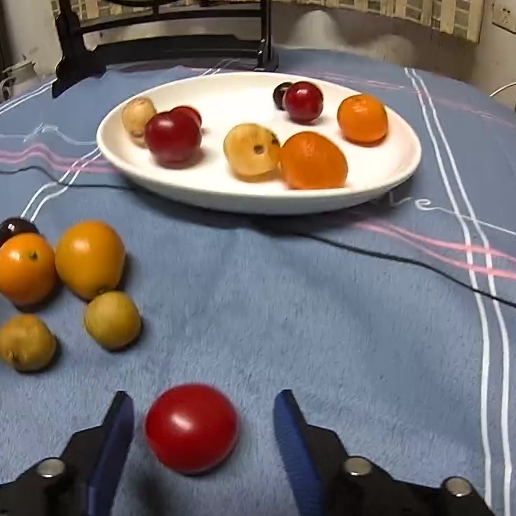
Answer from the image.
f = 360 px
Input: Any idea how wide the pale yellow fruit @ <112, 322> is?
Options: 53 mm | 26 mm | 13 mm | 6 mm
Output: 26 mm
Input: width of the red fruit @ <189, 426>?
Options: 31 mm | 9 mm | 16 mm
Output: 31 mm
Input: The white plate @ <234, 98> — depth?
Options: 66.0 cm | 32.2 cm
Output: 32.2 cm
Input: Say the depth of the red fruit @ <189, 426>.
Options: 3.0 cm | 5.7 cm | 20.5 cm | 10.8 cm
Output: 10.8 cm
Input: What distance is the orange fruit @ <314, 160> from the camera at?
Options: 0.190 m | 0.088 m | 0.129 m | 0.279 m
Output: 0.190 m
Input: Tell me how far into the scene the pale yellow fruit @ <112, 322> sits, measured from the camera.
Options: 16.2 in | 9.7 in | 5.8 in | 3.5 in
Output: 5.8 in
